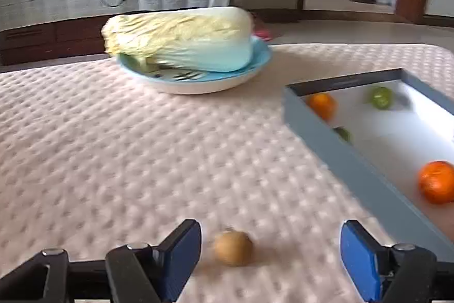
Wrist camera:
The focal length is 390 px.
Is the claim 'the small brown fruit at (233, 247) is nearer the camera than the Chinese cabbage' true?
Yes.

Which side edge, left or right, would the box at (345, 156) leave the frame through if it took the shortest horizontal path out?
Right.

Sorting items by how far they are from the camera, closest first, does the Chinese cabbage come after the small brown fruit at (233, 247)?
Yes.

